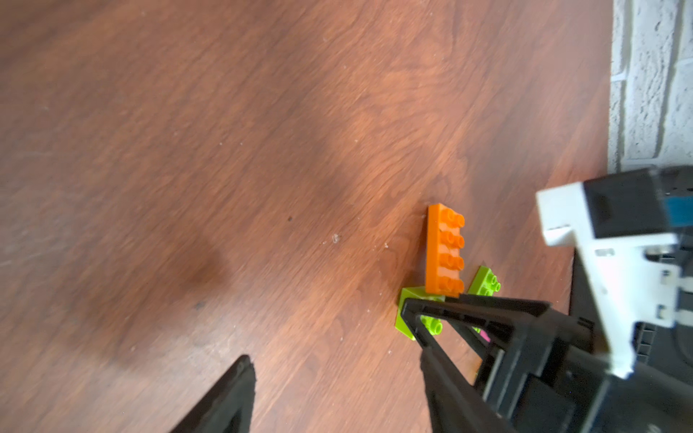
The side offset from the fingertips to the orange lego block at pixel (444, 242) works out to 8 cm to the right.
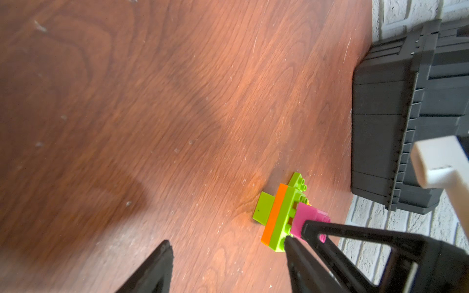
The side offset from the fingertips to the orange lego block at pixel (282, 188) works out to 6 cm to the right.
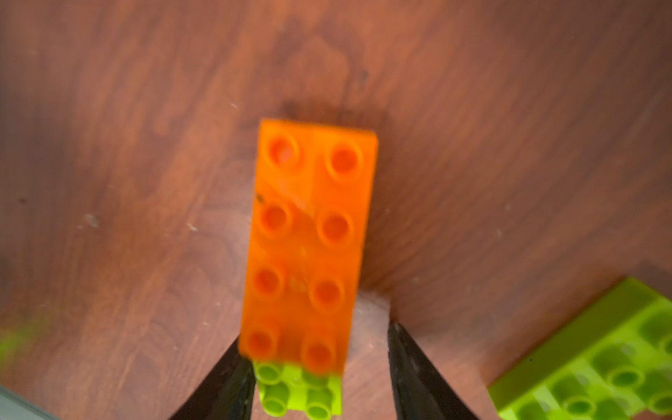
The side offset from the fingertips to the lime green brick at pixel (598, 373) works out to 8 cm to the right.
